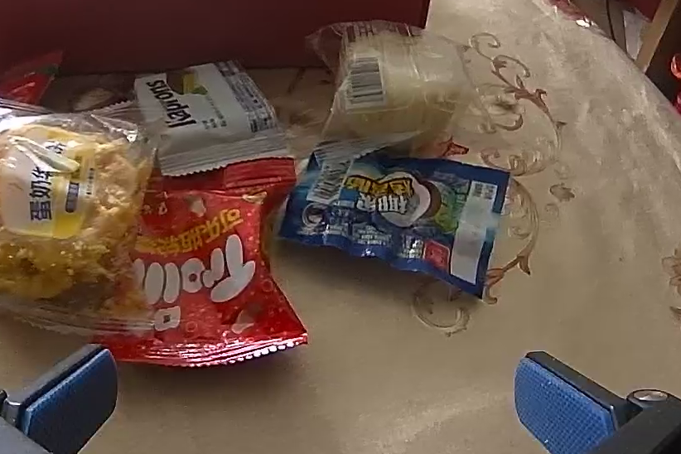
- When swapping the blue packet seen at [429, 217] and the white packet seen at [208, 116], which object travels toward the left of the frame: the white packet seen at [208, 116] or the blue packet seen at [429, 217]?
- The blue packet.
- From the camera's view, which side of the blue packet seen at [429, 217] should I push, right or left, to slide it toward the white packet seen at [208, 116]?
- Right.
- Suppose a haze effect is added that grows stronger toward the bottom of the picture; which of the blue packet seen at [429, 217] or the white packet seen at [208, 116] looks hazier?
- The blue packet.
